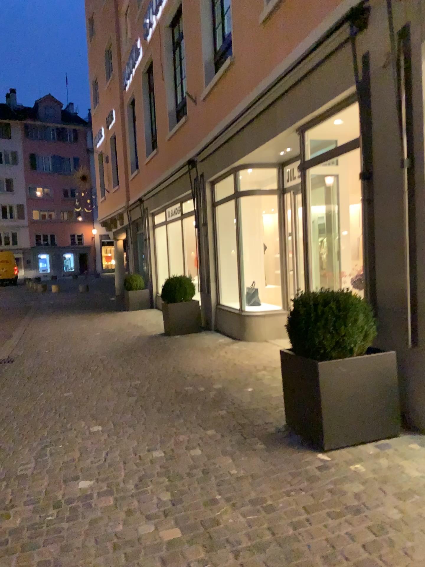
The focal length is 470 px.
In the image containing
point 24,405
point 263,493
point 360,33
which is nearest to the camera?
point 263,493

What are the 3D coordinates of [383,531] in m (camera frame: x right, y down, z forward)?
(0.79, 1.17, 2.16)

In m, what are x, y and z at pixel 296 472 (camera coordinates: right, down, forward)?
(0.51, 1.17, 2.83)

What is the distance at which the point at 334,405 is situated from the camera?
310cm

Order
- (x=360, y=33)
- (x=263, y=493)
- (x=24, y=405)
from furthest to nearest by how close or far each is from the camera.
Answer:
(x=24, y=405)
(x=360, y=33)
(x=263, y=493)

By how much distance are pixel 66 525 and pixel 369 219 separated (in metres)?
2.88

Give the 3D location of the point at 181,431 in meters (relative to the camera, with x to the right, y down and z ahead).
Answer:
(-0.23, 1.19, 3.62)

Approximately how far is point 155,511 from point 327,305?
1.69m

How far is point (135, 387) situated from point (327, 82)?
3.53 meters

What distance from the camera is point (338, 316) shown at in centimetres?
321

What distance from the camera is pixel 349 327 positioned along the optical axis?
3.19 meters

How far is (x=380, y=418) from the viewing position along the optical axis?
10.5 feet

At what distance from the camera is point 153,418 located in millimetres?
3963

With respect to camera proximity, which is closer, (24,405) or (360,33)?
(360,33)

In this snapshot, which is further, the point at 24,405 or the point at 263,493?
the point at 24,405

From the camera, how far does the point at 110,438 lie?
11.8 feet

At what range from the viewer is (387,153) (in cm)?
341

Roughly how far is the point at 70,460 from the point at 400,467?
7.07ft

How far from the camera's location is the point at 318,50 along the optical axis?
4297 mm

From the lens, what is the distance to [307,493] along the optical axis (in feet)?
8.34

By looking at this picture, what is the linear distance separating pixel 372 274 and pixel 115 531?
100 inches

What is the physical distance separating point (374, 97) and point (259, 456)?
2.72m
